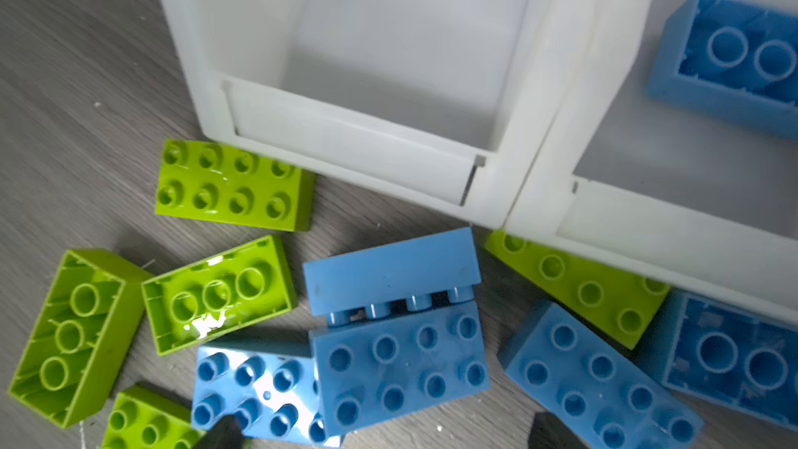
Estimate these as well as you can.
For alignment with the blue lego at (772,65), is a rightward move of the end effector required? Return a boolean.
True

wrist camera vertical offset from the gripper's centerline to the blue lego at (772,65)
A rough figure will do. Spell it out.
Up: seven centimetres

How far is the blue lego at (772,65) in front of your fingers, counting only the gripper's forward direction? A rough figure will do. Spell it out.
Eight centimetres

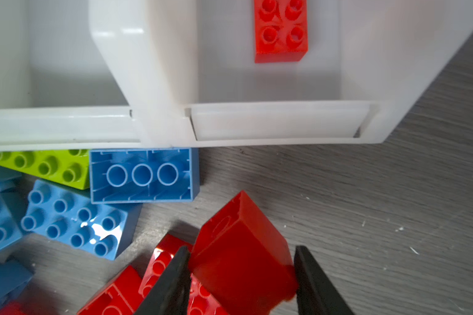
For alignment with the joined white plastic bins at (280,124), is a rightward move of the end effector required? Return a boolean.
True

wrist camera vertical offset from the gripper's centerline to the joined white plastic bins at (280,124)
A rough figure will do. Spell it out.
Up: four centimetres

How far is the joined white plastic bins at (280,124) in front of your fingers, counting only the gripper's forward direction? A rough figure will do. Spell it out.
Four centimetres

